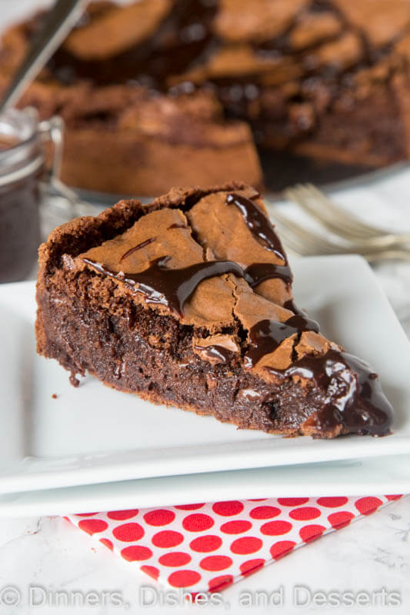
Prompt: In this picture, how far from the camera is the red polka dot napkin near (221, 534)?
[A] 69 centimeters
[B] 19 centimeters
[C] 36 centimeters
Response: [C] 36 centimeters

Prompt: Tell me the distance from the viewpoint to point (128, 314).
[A] 41 centimeters
[B] 160 centimeters
[C] 64 centimeters
[D] 101 centimeters
Response: [A] 41 centimeters

Prompt: What depth would a depth sensor at the camera report for point (111, 360)?
[A] 27 centimeters
[B] 42 centimeters
Response: [B] 42 centimeters

Prompt: what depth is point (133, 440) at
[A] 39 centimeters
[B] 19 centimeters
[C] 9 centimeters
[D] 4 centimeters
Response: [A] 39 centimeters

Prompt: what depth is point (143, 369) at
[A] 42 centimeters
[B] 10 centimeters
[C] 20 centimeters
Response: [A] 42 centimeters

